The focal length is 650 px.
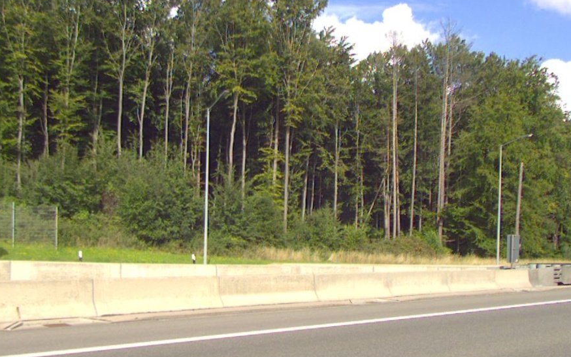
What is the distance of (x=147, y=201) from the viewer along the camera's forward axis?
41434mm

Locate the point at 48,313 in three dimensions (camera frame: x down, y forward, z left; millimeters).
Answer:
(2564, 12350, 4730)

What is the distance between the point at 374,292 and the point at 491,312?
4.58 m

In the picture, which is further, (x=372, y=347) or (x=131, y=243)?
(x=131, y=243)

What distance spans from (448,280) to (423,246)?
3594cm

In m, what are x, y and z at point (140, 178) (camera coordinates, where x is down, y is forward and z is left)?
(-0.03, 42.62, 9.68)

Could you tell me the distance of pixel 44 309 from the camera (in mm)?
12362

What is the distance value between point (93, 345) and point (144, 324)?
9.01ft

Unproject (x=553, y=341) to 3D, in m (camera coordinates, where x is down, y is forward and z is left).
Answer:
(2.62, 11.04, -4.42)

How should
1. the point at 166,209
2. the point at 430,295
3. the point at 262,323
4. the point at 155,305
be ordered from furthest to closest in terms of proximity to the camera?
1. the point at 166,209
2. the point at 430,295
3. the point at 155,305
4. the point at 262,323

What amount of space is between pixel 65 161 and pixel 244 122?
30346 millimetres

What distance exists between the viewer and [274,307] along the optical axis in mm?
15947

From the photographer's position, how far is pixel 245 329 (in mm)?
11694

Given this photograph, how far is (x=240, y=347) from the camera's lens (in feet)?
31.3

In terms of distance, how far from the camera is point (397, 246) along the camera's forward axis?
187ft

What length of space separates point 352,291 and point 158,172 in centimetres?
3032

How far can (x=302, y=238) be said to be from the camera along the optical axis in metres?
49.9

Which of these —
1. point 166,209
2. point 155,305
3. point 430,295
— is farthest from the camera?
point 166,209

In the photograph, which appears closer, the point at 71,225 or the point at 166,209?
the point at 71,225

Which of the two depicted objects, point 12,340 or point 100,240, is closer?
point 12,340

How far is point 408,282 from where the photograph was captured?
21.5 meters

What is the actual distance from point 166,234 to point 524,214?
161 ft

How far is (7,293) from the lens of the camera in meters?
12.0
